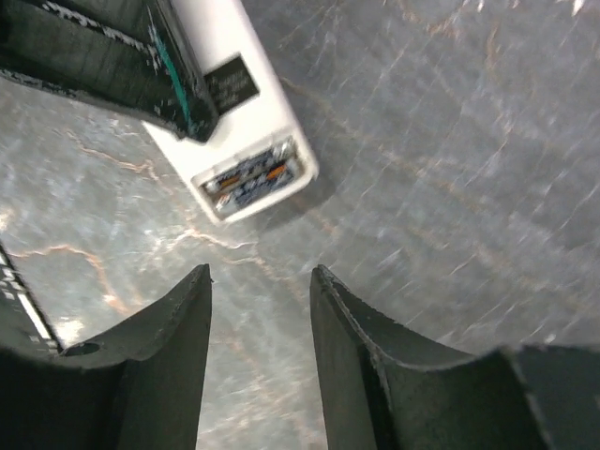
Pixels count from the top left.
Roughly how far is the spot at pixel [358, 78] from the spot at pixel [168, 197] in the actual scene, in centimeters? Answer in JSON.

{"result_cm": 12.3}

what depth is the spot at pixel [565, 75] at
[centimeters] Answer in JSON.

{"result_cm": 20.3}

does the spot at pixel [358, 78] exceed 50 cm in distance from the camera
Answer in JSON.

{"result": false}

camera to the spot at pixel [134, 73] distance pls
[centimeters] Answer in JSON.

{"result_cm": 13.0}

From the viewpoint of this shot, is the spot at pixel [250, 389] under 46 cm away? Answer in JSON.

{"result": true}

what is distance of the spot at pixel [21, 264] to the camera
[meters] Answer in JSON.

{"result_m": 0.240}

